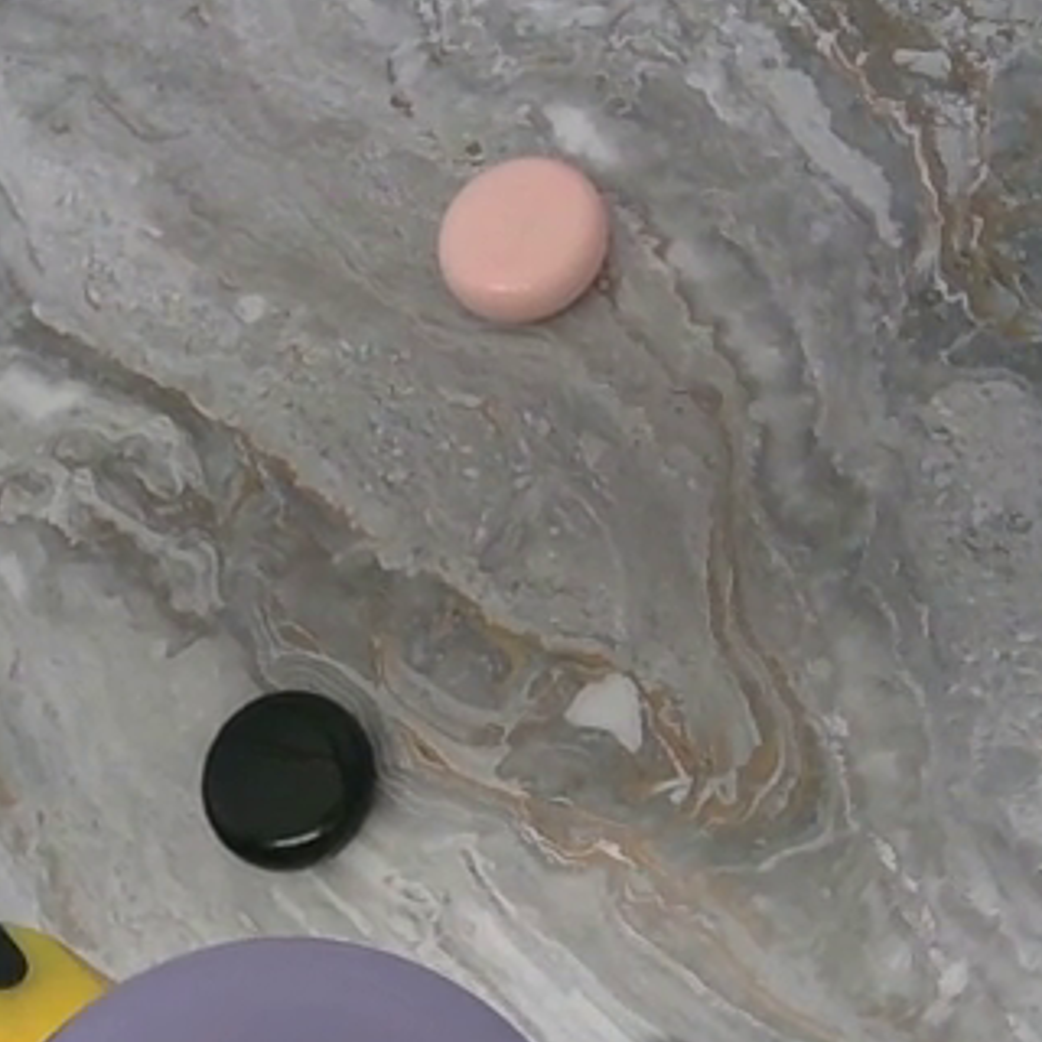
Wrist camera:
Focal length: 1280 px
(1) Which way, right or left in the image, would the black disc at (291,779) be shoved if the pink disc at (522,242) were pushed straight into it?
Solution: left
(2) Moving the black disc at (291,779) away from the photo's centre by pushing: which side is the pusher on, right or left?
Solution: right
